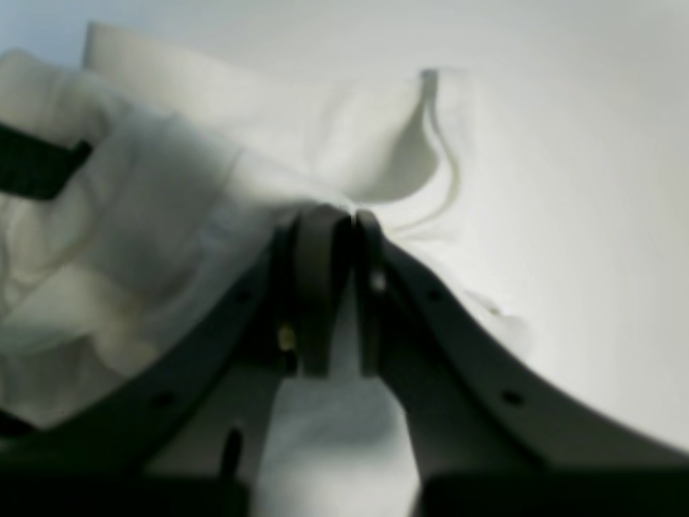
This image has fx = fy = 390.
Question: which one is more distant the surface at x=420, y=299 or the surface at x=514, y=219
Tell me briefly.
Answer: The surface at x=514, y=219, I'd say.

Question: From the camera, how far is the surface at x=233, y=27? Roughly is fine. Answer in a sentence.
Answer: The camera is 19 cm from the surface at x=233, y=27.

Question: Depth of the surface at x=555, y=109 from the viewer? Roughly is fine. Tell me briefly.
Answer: Close to 19 cm.

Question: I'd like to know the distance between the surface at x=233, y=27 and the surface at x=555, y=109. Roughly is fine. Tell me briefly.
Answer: 16 cm

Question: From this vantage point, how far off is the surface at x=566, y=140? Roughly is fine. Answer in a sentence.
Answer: That's 19 cm.

